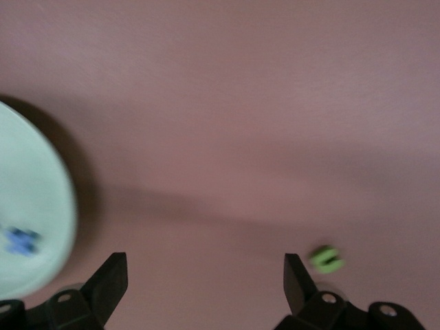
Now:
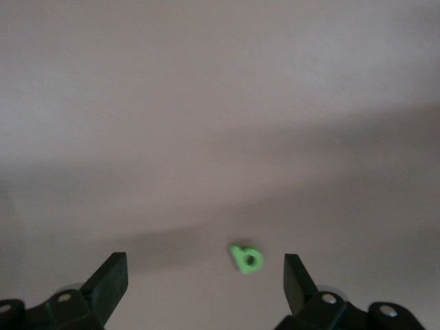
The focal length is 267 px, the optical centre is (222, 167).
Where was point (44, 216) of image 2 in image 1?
[161, 207]
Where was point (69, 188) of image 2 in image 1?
[192, 190]
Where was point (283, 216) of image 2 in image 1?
[368, 275]
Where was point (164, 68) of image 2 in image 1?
[318, 112]
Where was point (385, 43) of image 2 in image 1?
out of view
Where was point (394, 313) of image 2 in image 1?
on the gripper
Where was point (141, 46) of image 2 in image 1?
[305, 86]
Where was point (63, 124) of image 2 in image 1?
[209, 134]
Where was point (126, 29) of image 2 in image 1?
[297, 67]
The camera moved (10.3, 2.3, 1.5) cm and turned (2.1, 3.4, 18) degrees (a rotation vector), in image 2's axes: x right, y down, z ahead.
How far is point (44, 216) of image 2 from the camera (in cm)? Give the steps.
Same point in image 1: (161, 207)
Lens distortion: small
Without the rotation = (161, 207) rotated by (-2.1, -3.4, -18) degrees = (161, 237)
Disparity in x = 161 - 44 = 117 px
Pixels from centre = 161 - 222 = -61 px
Depth = (focal length * move right - pixels from centre * move ahead) / disparity = (267 * 10.3 - (-61) * 1.5) / 117 = (2750.1 - (-91.5)) / 117 = 2841.6 / 117 = 24.3 cm
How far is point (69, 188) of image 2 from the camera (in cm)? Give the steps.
Same point in image 1: (192, 190)
Lens distortion: small
Without the rotation = (192, 190) rotated by (-2.1, -3.4, -18) degrees = (186, 211)
Disparity in x = 186 - 69 = 117 px
Pixels from centre = 186 - 222 = -36 px
Depth = (focal length * move right - pixels from centre * move ahead) / disparity = (267 * 10.3 - (-36) * 1.5) / 117 = (2750.1 - (-54)) / 117 = 2804.1 / 117 = 24.0 cm
